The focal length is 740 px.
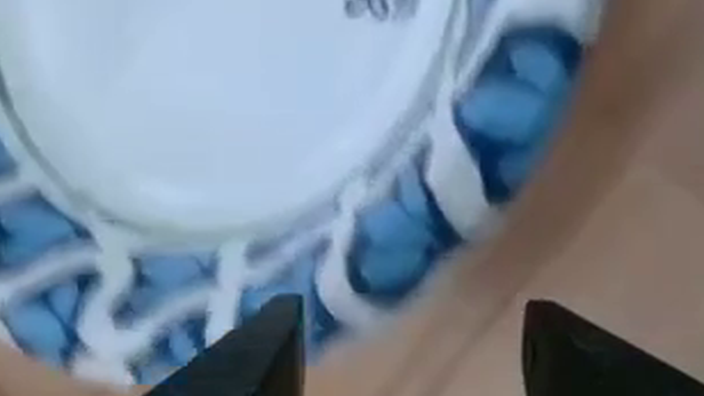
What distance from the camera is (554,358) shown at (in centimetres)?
8.6

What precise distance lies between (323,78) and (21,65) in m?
0.088

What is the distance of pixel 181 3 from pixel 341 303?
92 mm

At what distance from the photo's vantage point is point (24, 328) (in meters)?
0.163

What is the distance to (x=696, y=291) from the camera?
14.6 centimetres

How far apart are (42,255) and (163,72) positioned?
52 mm

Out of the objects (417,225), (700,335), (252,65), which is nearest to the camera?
(417,225)

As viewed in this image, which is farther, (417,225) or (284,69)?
(284,69)

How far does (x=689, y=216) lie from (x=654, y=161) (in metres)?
0.012

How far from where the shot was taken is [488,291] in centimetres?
16.4

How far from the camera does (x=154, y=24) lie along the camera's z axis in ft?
0.599

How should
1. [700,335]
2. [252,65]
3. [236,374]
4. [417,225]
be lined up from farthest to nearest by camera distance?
[252,65] > [700,335] > [417,225] > [236,374]

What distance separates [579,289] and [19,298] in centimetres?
12.2

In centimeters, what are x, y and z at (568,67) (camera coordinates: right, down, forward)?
(3.3, -2.0, 11.3)

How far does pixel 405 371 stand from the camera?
0.175m

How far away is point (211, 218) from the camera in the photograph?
0.172m

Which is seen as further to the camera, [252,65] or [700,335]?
[252,65]

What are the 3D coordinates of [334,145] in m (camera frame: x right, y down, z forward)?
(-0.004, -0.011, 0.159)

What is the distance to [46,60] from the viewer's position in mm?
194

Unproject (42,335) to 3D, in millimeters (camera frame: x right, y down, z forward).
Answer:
(-68, 30, 161)

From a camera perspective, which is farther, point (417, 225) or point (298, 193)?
point (298, 193)

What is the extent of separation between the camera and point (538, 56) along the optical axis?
0.367 ft

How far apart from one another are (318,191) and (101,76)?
72 mm
